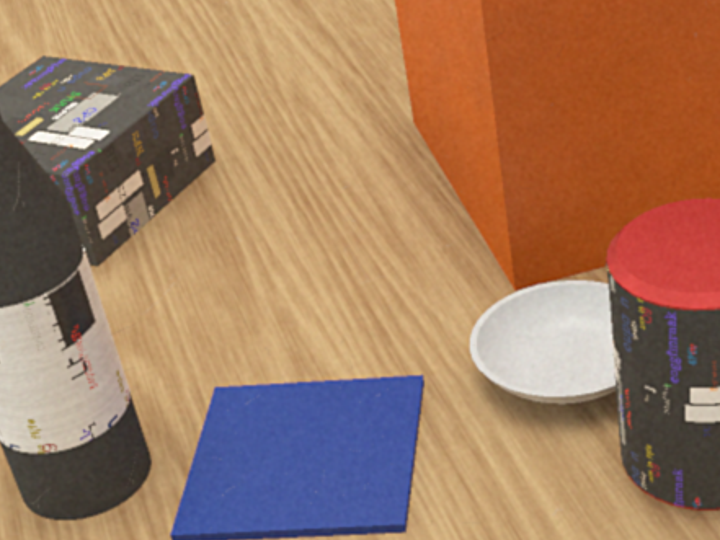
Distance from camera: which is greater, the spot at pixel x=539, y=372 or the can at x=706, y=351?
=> the spot at pixel x=539, y=372
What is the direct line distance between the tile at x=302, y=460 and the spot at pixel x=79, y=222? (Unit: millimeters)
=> 232 mm
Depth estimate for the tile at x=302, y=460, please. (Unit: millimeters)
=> 661 mm
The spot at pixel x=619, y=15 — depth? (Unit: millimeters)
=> 687 mm
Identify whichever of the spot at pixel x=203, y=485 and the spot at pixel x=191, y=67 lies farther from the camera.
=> the spot at pixel x=191, y=67
